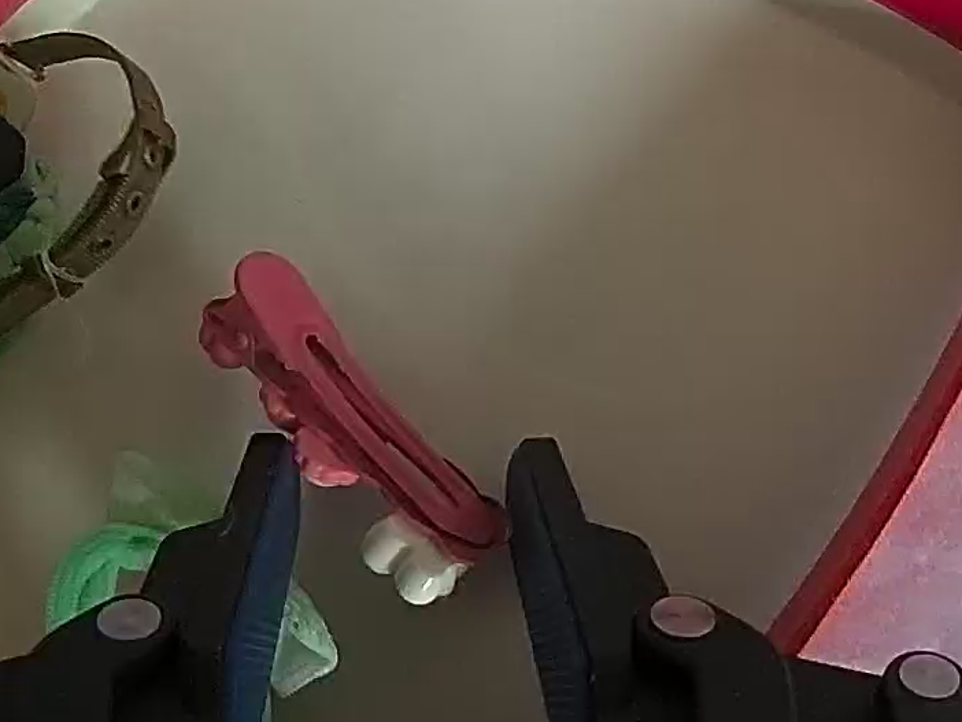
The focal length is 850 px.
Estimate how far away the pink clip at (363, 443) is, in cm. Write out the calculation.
True size ≈ 5.5 cm
Endpoints: (231, 289), (467, 565)
Size in the image = √((467 − 231)² + (565 − 289)²) = 363 px
Distance from the camera = focal length × true size / size in the image = 850 × 5.5 / 363 = 12.9 cm
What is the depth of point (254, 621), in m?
0.081
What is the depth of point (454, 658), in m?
0.116
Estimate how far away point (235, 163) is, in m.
0.169
